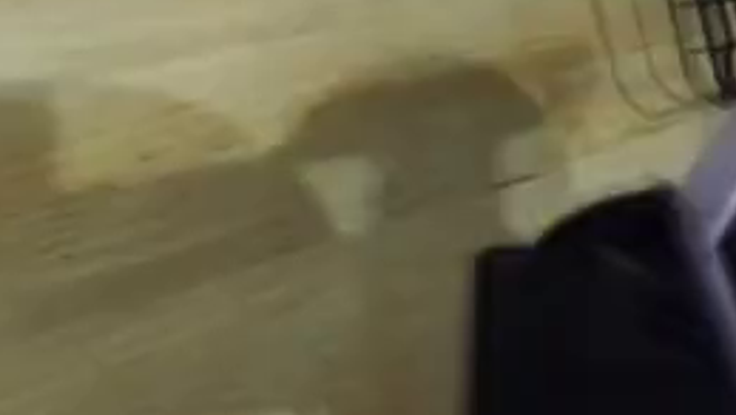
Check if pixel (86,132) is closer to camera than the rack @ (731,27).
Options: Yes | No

Yes

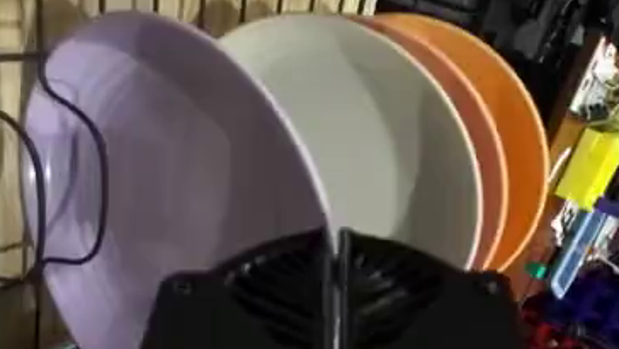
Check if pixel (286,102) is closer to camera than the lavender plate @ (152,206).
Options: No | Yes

No

